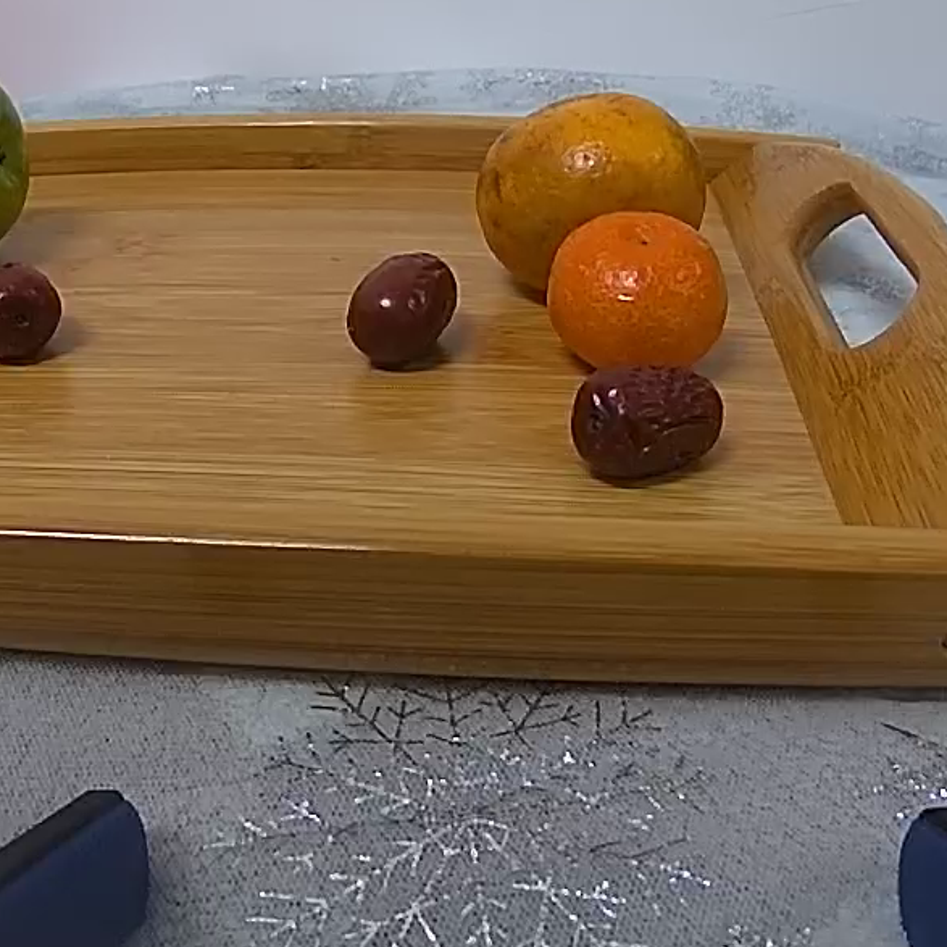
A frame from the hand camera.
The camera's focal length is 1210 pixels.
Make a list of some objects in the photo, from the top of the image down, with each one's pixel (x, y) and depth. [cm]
- orange fruit: [568, 163], 25.6 cm
- orange fruit: [634, 287], 23.3 cm
- dark purple fruit: [405, 304], 24.2 cm
- dark purple fruit: [631, 423], 20.6 cm

